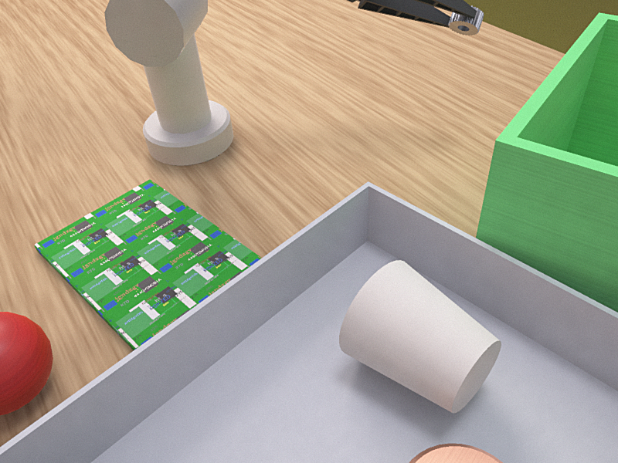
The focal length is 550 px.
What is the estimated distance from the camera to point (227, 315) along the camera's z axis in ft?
1.481

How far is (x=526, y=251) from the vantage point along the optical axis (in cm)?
44.0

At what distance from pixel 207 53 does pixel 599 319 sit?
2.427 ft

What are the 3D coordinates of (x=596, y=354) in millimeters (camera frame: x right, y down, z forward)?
(222, 95, 424)

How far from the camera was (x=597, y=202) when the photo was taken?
0.378 meters

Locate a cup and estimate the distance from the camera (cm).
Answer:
(418, 337), 38.6 cm

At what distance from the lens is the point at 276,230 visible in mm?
592

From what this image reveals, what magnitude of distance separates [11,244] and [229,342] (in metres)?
0.301

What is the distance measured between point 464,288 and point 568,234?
0.115 metres

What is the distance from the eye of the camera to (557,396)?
0.428 metres

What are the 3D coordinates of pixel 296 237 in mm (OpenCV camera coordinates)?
(-11, 5, 473)

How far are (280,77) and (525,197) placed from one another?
52.4cm

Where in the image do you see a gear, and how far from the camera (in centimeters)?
(466, 23), 55.5 centimeters

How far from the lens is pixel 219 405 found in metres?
0.440

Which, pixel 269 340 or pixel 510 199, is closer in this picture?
pixel 510 199

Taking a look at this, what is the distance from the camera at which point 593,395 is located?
427mm

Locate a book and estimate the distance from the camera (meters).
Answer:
(144, 260), 0.557 meters

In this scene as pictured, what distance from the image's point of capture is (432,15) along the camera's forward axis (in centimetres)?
57.5

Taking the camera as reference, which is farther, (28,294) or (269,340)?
(28,294)

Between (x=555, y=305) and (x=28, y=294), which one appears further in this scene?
(x=28, y=294)
